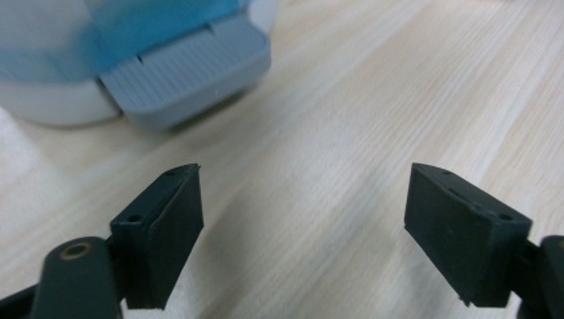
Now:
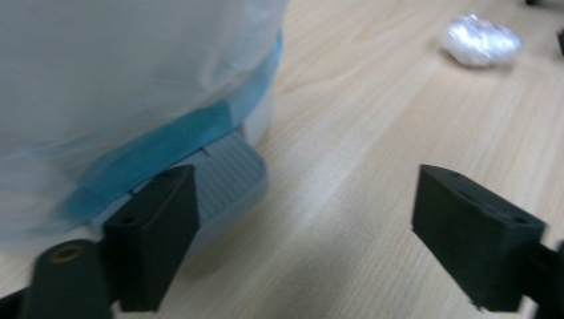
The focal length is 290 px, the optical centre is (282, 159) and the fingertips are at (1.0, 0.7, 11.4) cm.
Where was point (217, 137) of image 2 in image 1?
[223, 15]
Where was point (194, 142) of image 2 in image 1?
[201, 14]
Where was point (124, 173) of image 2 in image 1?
[133, 31]
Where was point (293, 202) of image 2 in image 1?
[291, 95]
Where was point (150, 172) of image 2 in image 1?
[159, 37]
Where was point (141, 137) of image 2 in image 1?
out of view
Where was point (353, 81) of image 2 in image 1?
out of view
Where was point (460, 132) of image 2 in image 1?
[459, 45]
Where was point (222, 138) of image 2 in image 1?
[228, 21]
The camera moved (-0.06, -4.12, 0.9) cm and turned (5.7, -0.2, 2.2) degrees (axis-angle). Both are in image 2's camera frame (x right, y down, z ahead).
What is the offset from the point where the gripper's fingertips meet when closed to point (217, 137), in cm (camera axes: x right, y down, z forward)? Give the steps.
Same point in image 1: (223, 15)
Lens distortion: small
Corrected for the turn = (223, 15) rotated by (-5.7, 0.2, -2.2) degrees = (222, 52)
Shift in y = 52 − 137 = -85 px
Pixels from centre = 52 − 159 = -107 px
Depth = (focal length × move down − pixels from centre × move ahead) / shift = (290 × (-4.12) − (-107) × 0.9) / (-85) = (-1194.8 − (-96.3)) / (-85) = -1098.5 / (-85) = 12.9 cm
Right of the camera = (x − centre x) × depth / focal length = (217 − 282) × 12.9 / 290 = -2.9 cm
Down from the camera = (y − centre y) × depth / focal length = (137 − 159) × 12.9 / 290 = -1.0 cm
From the fingertips = (right, down, depth) − fingertips = (-2.9, -1.0, 12.9) − (1.0, 0.7, 11.4) = (-3.9, -1.7, 1.5) cm
If I closed now, would that point be between the fingertips? no
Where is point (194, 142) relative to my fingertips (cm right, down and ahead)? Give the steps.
Same point in image 1: (201, 14)
Lens distortion: small
Corrected for the turn = (201, 14) rotated by (-5.7, 0.2, -2.2) degrees = (201, 52)
Shift in y = 52 − 142 = -90 px
Pixels from centre = 52 − 159 = -107 px
Depth = (focal length × move down − pixels from centre × move ahead) / shift = (290 × (-4.12) − (-107) × 0.9) / (-90) = (-1194.8 − (-96.3)) / (-90) = -1098.5 / (-90) = 12.2 cm
Right of the camera = (x − centre x) × depth / focal length = (194 − 282) × 12.2 / 290 = -3.7 cm
Down from the camera = (y − centre y) × depth / focal length = (142 − 159) × 12.2 / 290 = -0.7 cm
From the fingertips = (right, down, depth) − fingertips = (-3.7, -0.7, 12.2) − (1.0, 0.7, 11.4) = (-4.7, -1.4, 0.8) cm
If I closed now, would that point be between the fingertips? maybe
